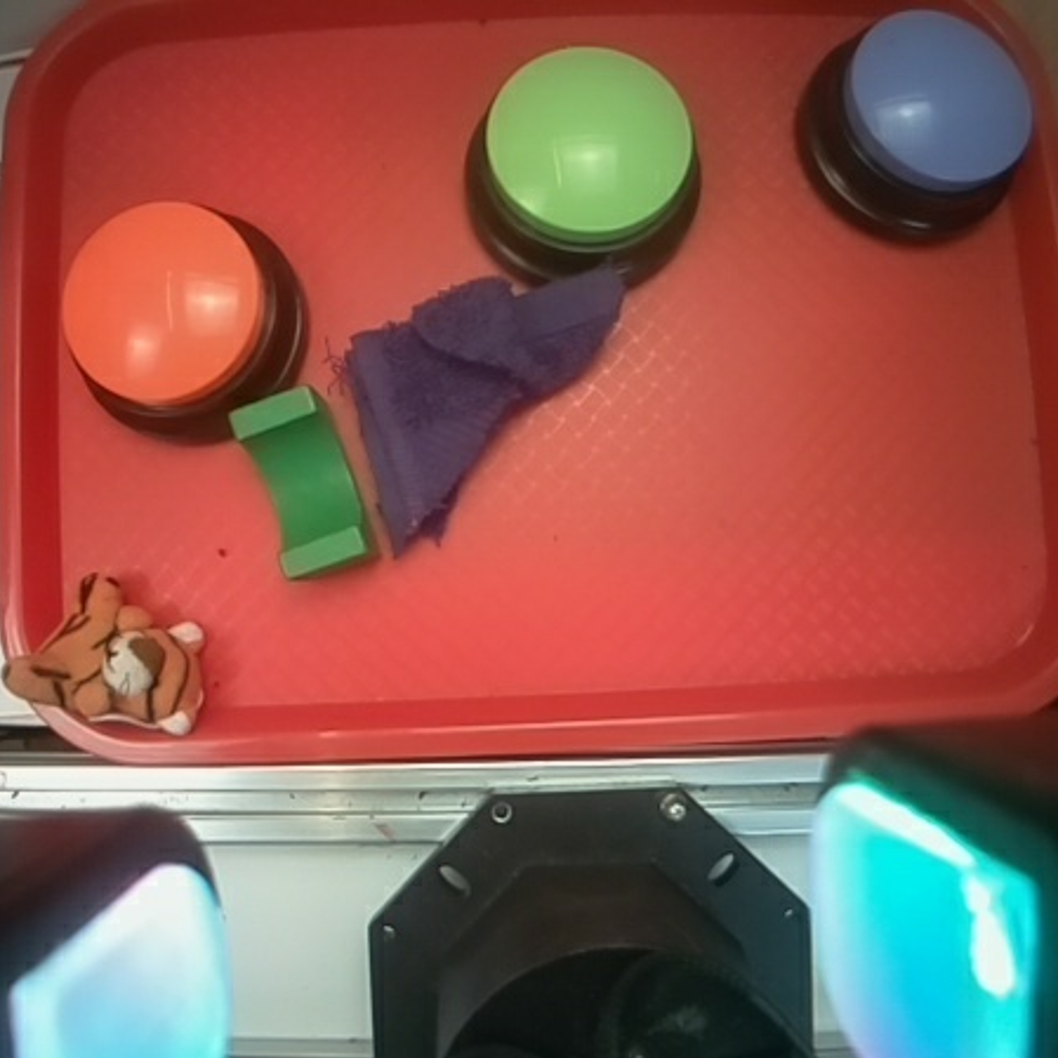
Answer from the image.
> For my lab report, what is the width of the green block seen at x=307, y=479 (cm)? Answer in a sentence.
To fit around the green block seen at x=307, y=479, the fingers should spread 3.0 centimetres.
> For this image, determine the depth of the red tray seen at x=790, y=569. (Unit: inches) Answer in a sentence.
In camera coordinates, the red tray seen at x=790, y=569 has a depth of 11.3 inches.
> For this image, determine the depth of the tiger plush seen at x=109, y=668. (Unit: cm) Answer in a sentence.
The estimated depth of the tiger plush seen at x=109, y=668 from the camera is 25.8 centimetres.
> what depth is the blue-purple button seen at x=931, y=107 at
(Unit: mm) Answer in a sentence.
The distance between the lens and the blue-purple button seen at x=931, y=107 is 266 millimetres.
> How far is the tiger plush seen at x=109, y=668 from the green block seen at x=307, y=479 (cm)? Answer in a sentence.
Measured in 3D, the distance from the tiger plush seen at x=109, y=668 to the green block seen at x=307, y=479 is 9.2 centimetres.
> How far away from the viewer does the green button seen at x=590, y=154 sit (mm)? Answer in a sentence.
The estimated depth of the green button seen at x=590, y=154 from the camera is 256 millimetres.
